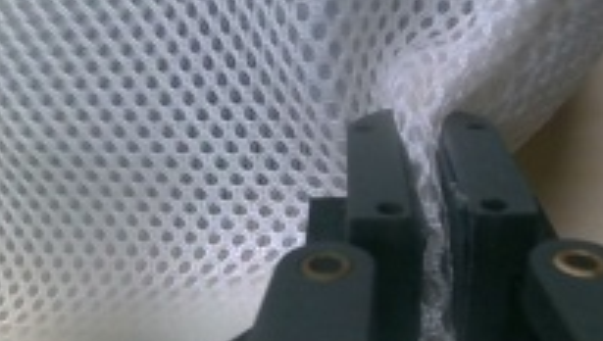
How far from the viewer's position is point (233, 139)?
0.155 meters

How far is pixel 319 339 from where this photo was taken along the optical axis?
6.1cm

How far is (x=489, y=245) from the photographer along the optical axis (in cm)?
7.7

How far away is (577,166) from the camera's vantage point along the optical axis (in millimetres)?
146

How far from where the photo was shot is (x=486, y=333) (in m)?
0.081

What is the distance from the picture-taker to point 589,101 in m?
0.151

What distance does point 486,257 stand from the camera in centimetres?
7.8
